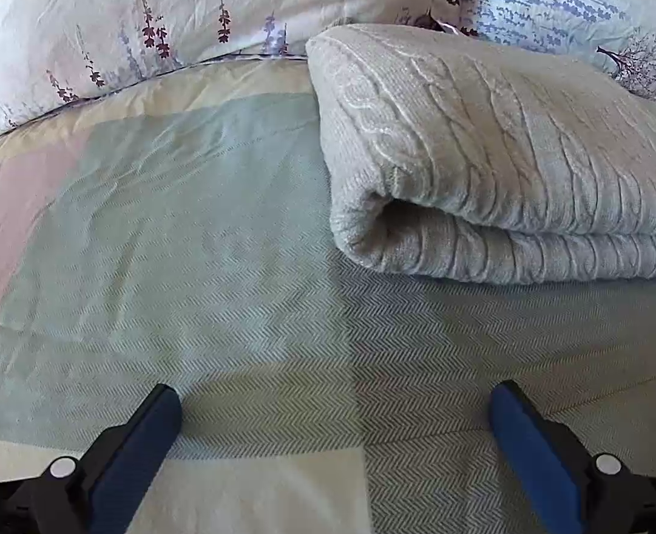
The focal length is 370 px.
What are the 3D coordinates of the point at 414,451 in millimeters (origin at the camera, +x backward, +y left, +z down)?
(-95, -25, 52)

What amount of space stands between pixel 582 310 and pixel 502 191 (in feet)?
0.20

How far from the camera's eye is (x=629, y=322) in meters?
0.12

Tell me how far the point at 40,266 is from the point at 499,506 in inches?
8.24

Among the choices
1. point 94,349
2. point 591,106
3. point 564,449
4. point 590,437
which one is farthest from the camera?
point 591,106

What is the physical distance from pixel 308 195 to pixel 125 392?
0.11 m

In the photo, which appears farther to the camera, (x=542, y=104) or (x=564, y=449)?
(x=542, y=104)

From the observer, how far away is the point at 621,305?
0.12 metres

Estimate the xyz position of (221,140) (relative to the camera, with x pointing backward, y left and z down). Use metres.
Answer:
(-0.198, 0.061, -0.072)

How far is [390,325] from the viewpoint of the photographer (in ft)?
0.40

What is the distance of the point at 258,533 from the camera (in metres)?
0.08

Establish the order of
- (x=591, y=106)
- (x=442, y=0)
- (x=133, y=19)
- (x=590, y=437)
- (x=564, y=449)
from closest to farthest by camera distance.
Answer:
(x=564, y=449) → (x=590, y=437) → (x=591, y=106) → (x=133, y=19) → (x=442, y=0)

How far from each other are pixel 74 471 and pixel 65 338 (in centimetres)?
7.7

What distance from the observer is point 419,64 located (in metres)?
0.13

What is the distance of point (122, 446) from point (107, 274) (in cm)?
8.9

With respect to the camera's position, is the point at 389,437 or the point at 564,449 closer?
the point at 564,449

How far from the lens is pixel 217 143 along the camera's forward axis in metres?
0.20

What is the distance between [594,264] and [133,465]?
177 millimetres

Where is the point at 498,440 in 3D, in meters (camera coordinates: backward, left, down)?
(-0.093, -0.050, 0.050)

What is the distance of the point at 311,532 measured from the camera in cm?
7.9

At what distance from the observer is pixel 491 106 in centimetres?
12.1

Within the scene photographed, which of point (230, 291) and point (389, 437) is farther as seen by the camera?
point (230, 291)

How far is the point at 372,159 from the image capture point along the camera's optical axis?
0.345ft
